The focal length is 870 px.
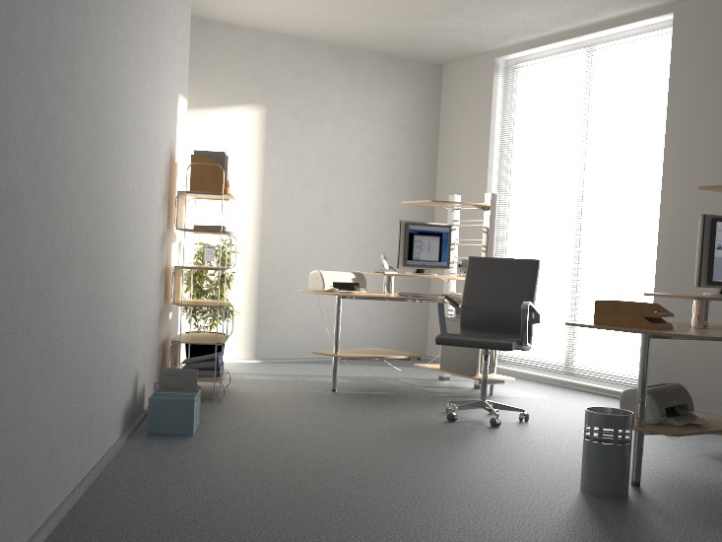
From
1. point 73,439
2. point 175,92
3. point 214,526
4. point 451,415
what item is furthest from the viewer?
point 175,92

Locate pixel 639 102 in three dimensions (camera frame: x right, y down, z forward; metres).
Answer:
(2.22, -1.33, 7.06)

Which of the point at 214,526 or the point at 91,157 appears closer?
the point at 214,526

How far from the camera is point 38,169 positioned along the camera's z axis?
2.74 metres

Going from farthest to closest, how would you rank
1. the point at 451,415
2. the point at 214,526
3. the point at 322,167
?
the point at 322,167 > the point at 451,415 > the point at 214,526

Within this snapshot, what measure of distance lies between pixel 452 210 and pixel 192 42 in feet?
8.70

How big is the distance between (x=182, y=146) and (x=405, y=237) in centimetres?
184

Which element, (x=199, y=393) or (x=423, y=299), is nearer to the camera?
(x=199, y=393)

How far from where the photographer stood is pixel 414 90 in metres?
8.79

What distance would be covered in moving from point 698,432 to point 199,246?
189 inches

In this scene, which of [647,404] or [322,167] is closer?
[647,404]

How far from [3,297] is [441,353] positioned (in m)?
4.91

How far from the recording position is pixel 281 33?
26.2 feet

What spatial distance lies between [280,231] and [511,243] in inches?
85.6

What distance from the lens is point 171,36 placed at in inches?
224

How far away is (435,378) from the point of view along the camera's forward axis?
746 centimetres

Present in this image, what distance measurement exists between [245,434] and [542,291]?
3.80 metres

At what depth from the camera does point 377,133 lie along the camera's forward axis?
28.2 ft

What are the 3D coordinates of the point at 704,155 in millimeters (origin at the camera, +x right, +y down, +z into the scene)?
(2446, -821, 6313)

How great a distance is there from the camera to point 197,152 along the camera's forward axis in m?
5.99

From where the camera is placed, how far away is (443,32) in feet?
25.2

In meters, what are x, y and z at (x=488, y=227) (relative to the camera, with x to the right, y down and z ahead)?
(1.01, -0.35, 6.96)

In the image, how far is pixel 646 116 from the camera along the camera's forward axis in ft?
23.0
